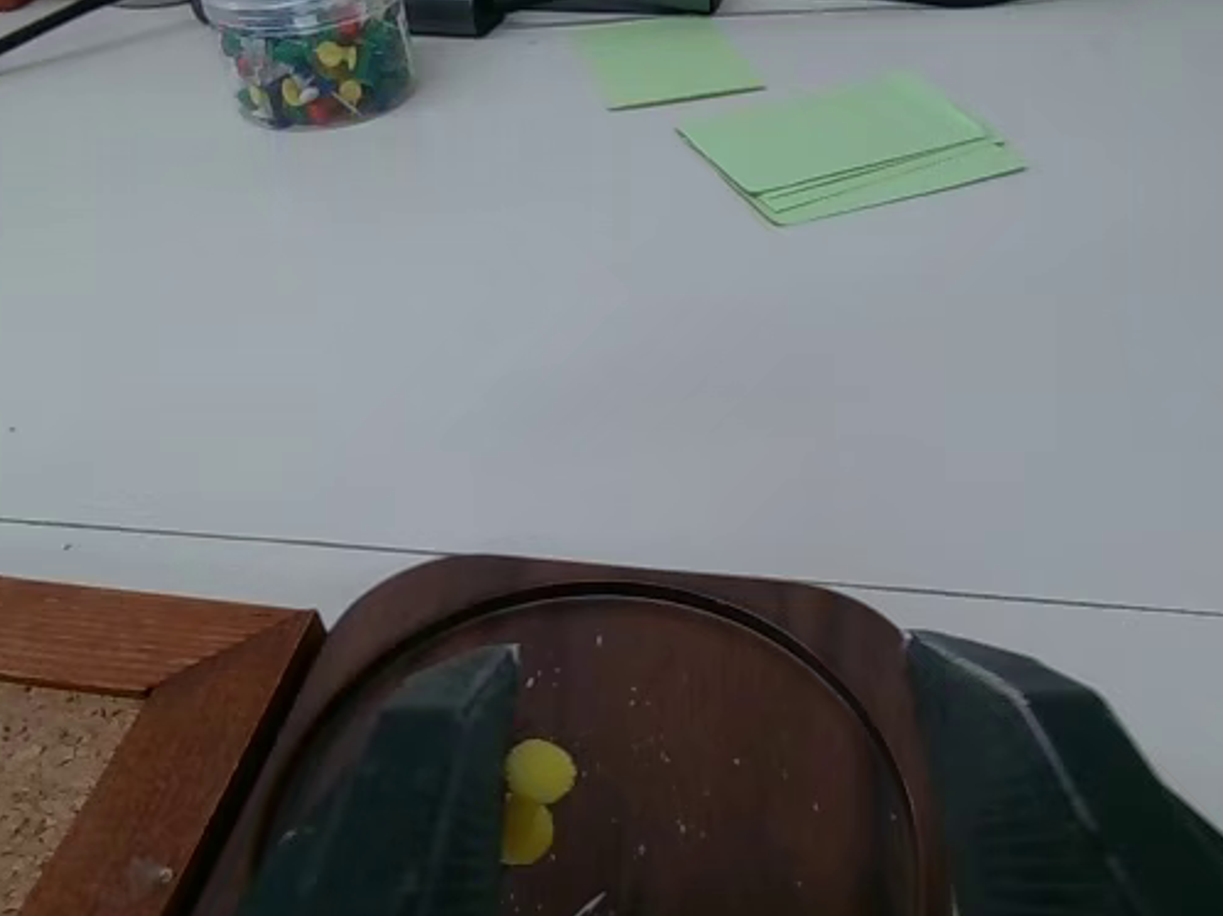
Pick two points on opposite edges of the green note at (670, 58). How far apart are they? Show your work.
True size ≈ 5.5 cm
Opposite edges: (593, 70), (736, 49)
Size in the image = √((736 - 593)² + (70 - 49)²) = 145 px
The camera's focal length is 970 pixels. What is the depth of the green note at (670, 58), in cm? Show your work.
Distance from the camera = focal length × true size / size in the image = 970 × 5.5 / 145 = 36.8 cm
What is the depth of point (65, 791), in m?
0.136
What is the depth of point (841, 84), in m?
0.327
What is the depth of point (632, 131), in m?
0.309
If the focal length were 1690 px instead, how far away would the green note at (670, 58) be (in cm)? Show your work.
Distance from the camera = focal length × true size / size in the image = 1690 × 5.5 / 145 = 64.1 cm
